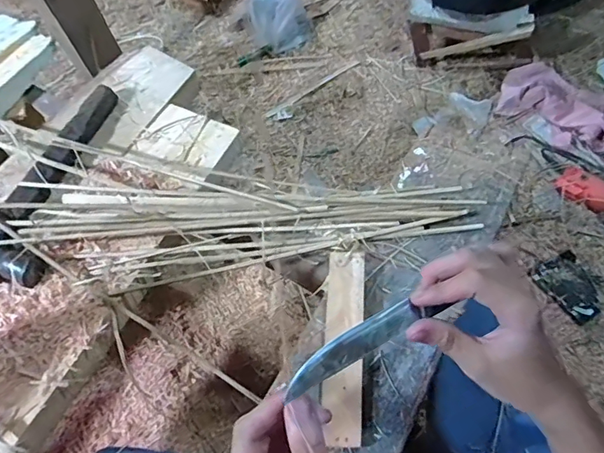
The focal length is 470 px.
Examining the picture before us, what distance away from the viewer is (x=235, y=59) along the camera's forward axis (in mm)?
1446

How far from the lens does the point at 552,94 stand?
4.074 ft

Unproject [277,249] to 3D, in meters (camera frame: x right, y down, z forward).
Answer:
(-0.025, 0.025, 0.507)

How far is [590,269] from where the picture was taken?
101.9cm

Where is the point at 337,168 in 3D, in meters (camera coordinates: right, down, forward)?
(0.092, -0.149, 1.212)

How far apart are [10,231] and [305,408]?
40.2 centimetres

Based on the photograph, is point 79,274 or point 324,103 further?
point 324,103

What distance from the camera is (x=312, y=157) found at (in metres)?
1.24

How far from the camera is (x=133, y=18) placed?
1.64 metres

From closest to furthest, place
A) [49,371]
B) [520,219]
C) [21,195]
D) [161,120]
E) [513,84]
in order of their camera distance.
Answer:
[49,371] → [21,195] → [161,120] → [520,219] → [513,84]

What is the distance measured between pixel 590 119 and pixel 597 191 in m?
0.27

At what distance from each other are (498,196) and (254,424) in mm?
376

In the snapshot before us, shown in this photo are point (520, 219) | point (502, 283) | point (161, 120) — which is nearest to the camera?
point (502, 283)

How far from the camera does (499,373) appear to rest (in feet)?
1.07

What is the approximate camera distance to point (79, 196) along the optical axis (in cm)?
54.0

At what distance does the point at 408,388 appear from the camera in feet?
1.39

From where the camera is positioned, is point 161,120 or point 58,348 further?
point 161,120

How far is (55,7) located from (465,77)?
1017 millimetres

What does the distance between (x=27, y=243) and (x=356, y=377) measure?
1.210 feet

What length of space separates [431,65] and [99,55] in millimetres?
877

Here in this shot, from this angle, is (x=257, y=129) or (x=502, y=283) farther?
(x=257, y=129)

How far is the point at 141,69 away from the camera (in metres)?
0.67

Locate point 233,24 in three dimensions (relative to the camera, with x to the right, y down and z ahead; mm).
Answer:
(-216, -645, 1547)
